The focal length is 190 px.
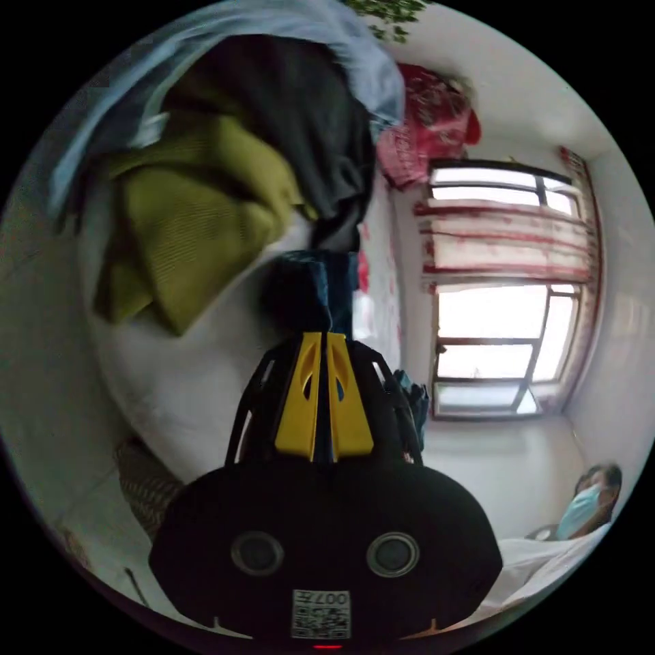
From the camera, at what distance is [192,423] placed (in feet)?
0.376

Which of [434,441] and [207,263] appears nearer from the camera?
[207,263]

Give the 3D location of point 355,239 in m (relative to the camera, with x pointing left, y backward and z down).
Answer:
(-0.062, -0.414, -0.215)

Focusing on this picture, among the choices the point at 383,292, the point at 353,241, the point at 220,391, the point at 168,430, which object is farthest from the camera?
the point at 383,292

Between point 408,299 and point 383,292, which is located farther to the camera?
point 408,299

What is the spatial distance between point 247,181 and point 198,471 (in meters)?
0.219

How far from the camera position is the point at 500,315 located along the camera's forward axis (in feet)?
5.321

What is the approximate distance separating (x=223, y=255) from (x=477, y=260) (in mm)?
1918

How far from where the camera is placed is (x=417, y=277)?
1.620m

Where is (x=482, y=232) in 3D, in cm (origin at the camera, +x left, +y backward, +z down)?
(-136.3, -123.4, -88.6)

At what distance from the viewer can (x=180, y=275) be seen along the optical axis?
0.086 m

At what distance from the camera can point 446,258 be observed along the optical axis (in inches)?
56.66

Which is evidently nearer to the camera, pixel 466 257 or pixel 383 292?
pixel 383 292

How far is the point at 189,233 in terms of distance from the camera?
0.083 m

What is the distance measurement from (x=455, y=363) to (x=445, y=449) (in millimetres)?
1012

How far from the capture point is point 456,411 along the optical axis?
1.824m

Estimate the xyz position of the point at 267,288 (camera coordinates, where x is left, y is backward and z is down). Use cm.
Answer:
(6.4, -19.0, -4.6)

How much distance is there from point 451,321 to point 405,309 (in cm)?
63.9

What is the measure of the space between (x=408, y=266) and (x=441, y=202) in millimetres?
703

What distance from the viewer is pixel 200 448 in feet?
0.382

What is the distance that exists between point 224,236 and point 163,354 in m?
0.087

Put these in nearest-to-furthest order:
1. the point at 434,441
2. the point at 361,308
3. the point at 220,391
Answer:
1. the point at 220,391
2. the point at 361,308
3. the point at 434,441

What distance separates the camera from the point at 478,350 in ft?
6.005
